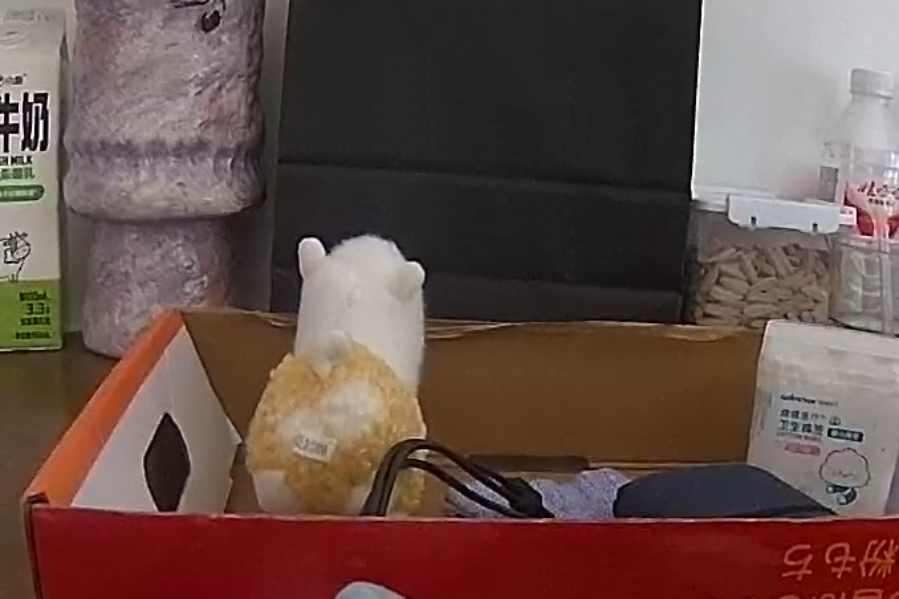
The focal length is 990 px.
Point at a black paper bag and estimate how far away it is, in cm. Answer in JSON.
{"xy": [499, 92], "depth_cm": 56.8}
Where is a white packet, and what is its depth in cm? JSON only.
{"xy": [830, 416], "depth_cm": 37.9}
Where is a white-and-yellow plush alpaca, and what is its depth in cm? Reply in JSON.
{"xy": [346, 396], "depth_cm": 30.3}
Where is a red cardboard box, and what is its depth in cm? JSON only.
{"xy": [592, 595], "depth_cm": 22.8}
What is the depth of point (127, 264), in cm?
59.5
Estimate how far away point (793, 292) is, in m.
0.60
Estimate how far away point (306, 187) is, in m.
0.58
